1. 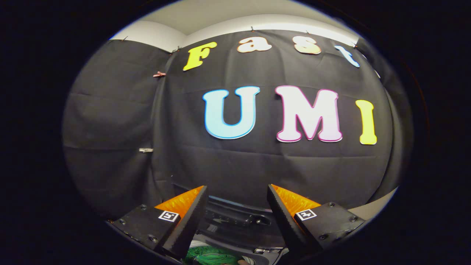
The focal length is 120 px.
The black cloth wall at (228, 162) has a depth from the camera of fifty-nine centimetres.
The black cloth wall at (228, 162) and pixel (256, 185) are nineteen centimetres apart.
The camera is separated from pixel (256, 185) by fifty-four centimetres.
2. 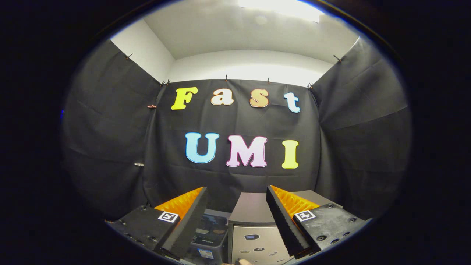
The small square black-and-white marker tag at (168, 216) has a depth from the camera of six centimetres.
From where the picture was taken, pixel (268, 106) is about one hundred thirteen centimetres away.
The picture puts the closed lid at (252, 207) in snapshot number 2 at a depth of thirty-four centimetres.
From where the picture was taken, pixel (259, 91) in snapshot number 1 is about fifty-six centimetres away.
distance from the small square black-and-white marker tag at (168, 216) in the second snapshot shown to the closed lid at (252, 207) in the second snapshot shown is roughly thirty-six centimetres
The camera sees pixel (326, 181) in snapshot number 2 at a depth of seventy-nine centimetres.
